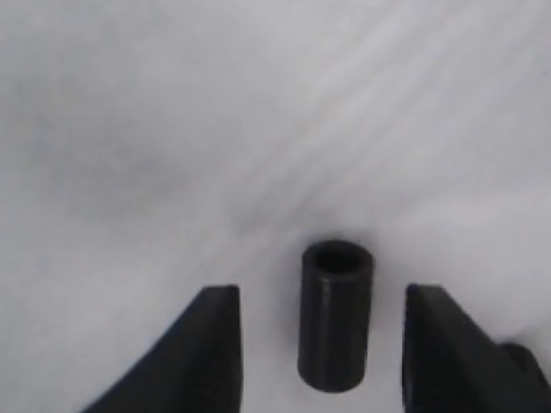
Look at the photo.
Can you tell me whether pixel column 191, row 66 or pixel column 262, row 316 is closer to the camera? Pixel column 191, row 66 is nearer the lens.
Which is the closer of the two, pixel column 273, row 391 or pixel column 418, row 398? That's pixel column 418, row 398.
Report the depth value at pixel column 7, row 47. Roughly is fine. It's 14 centimeters away.
